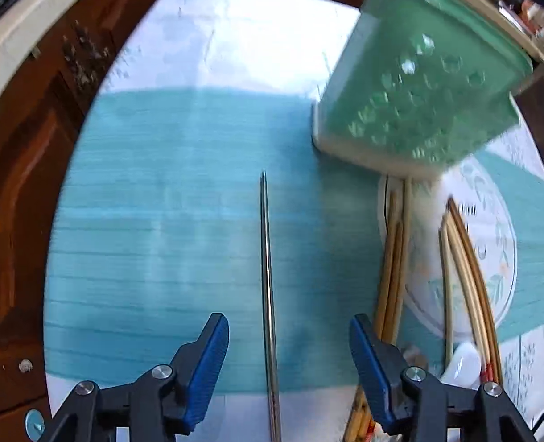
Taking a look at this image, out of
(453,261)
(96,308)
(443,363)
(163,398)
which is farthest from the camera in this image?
(453,261)

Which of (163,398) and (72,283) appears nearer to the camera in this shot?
(163,398)

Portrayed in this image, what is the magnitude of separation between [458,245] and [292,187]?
0.471ft

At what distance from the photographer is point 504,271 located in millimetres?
196

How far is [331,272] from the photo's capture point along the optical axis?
0.545 feet

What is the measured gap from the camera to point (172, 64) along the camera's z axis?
8.04 inches

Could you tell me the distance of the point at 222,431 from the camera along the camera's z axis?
0.12 meters

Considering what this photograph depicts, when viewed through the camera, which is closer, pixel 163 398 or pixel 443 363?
pixel 163 398

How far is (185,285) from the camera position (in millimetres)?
149

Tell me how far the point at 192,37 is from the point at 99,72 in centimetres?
18.4

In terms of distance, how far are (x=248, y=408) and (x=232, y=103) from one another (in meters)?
0.21

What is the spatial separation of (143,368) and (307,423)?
0.10 m

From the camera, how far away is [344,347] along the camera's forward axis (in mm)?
152

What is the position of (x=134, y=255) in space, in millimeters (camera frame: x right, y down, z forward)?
(-82, 19, 149)

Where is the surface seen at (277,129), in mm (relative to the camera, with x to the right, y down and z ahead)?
(3, -68, 195)

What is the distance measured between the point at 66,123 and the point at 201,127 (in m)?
0.22

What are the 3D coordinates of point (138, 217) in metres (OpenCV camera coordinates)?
(-0.082, -0.004, 0.156)

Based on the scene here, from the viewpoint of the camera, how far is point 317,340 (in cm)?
15.0

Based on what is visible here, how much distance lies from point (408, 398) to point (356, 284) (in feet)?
0.35

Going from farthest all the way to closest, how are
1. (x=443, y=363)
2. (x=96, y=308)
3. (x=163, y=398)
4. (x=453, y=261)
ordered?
(x=453, y=261)
(x=443, y=363)
(x=96, y=308)
(x=163, y=398)

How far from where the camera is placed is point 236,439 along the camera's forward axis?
0.401ft

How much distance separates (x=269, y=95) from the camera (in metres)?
0.20

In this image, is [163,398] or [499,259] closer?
[163,398]
